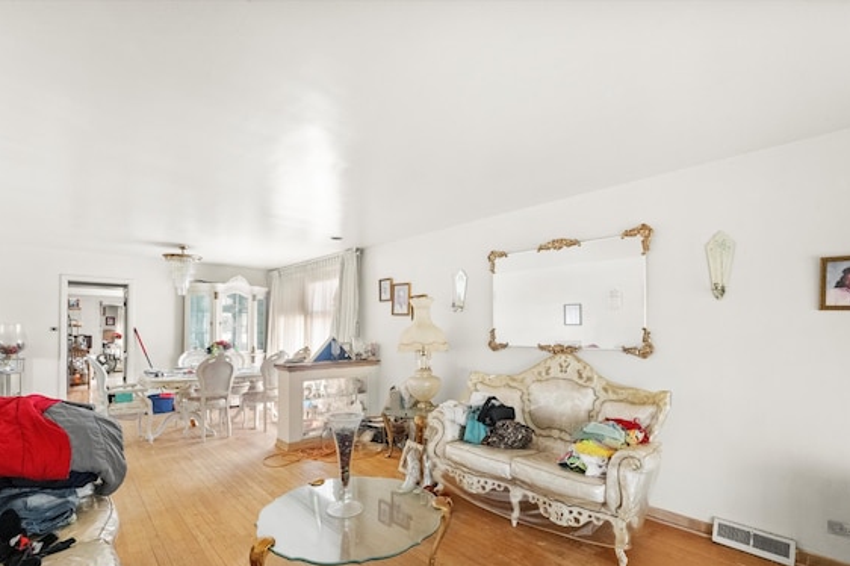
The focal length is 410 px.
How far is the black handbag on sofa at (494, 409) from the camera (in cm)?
321.3
